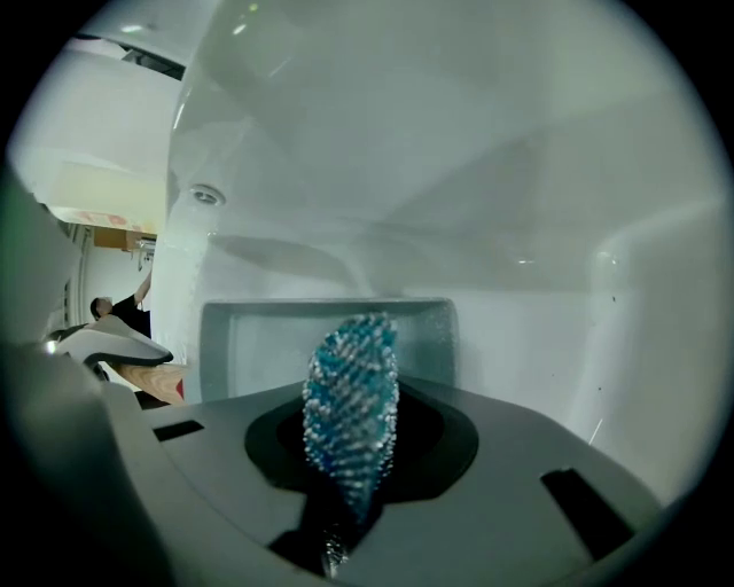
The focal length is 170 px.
far object pixel column 221, row 231 vs pixel column 209, row 322:
pixel column 221, row 231
pixel column 237, row 188 or pixel column 310, row 292 nearer camera:
pixel column 237, row 188
sensor-to-pixel column 274, row 249 distance:
17.0 cm
pixel column 336, row 263 camera depth:
16.2 cm
dist pixel column 237, row 313 to pixel column 274, row 249:
7.5 cm
spatial distance pixel column 237, row 188 to pixel column 209, row 322:
11.0 cm
